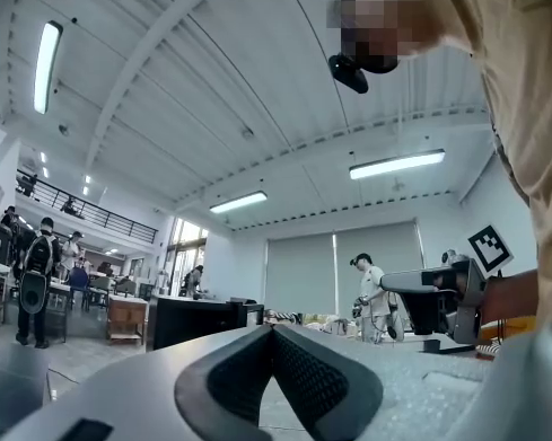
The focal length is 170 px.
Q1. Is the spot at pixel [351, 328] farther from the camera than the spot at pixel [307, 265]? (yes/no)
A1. no

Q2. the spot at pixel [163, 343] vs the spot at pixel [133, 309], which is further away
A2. the spot at pixel [133, 309]

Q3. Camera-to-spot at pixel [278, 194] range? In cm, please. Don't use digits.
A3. three hundred seventeen centimetres

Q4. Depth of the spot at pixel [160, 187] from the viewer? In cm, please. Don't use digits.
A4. two hundred ninety-eight centimetres

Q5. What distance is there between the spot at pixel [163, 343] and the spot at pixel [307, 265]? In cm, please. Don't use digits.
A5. three hundred fifty-six centimetres

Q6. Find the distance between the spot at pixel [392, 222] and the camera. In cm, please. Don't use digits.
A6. three hundred sixteen centimetres

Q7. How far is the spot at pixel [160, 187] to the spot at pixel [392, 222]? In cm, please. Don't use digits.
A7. four hundred seventy-two centimetres

